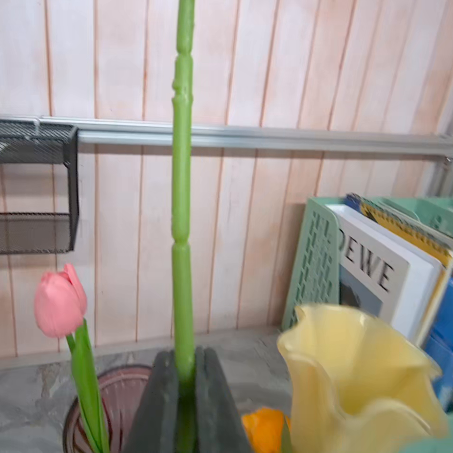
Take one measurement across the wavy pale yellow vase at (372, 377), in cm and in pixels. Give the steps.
True span ≈ 13.7 cm
Edges: (292, 389), (438, 368)
Span in pixels = √((438 − 292)² + (389 − 368)²) = 148 px
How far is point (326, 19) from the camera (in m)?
0.53
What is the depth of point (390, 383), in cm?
32.7
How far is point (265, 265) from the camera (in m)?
0.65
